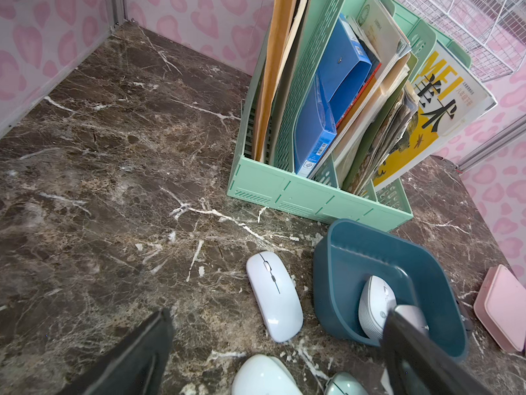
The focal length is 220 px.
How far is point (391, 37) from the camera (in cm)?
28.6
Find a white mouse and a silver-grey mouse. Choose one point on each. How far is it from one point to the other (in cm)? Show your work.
White mouse: at (270, 280), depth ≈ 30.0 cm
Silver-grey mouse: at (345, 379), depth ≈ 28.5 cm
Difference in the image plane ≈ 15.0 cm
Depth difference = 30.0 - 28.5 = 1.5 cm
Straight-line distance = √(difference in the image plane² + depth difference²) = √(15.0² + 1.5²) = 15.1 cm
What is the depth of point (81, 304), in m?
0.233
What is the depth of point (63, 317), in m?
0.223
